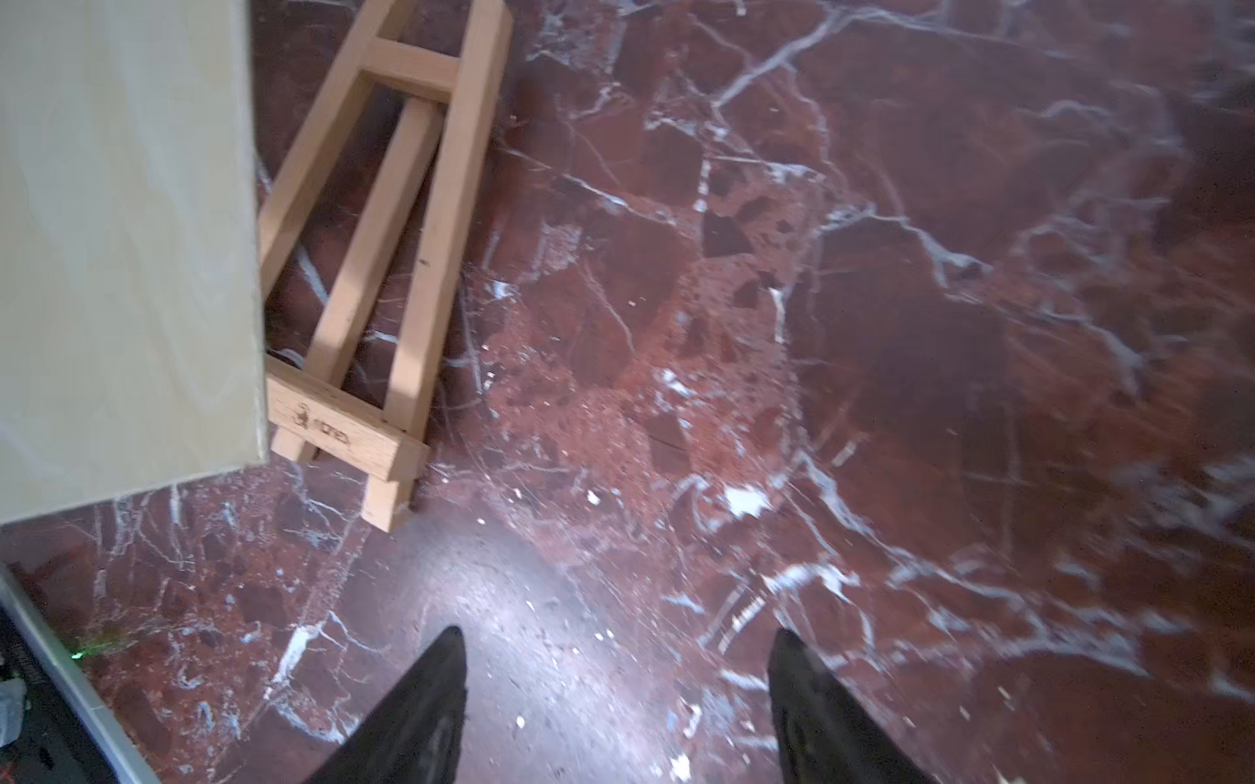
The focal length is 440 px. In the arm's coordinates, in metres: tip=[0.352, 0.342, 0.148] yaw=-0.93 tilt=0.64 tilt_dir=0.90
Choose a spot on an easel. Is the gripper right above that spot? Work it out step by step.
Easel: at (380, 259)
Going straight down, the gripper lands at: (663, 542)
Offset right in the image ≈ -0.168 m
Offset up in the image ≈ 0.149 m
Image right, in the arm's axes = (cos(yaw), sin(yaw)) = (cos(-0.93), sin(-0.93)) = (0.598, -0.802)
Image up, in the arm's axes = (-sin(yaw), cos(yaw)) = (0.802, 0.598)
Move = offset right × image right + offset up × image up = -0.168 × (0.598, -0.802) + 0.149 × (0.802, 0.598) = (0.019, 0.224) m
Target = tip + move = (0.352, 0.342) + (0.019, 0.224) = (0.371, 0.566) m
Distance to move = √(0.019² + 0.224²) = 0.225 m
Lined up (within 0.02 m)? 0.225 ≥ 0.02, so no
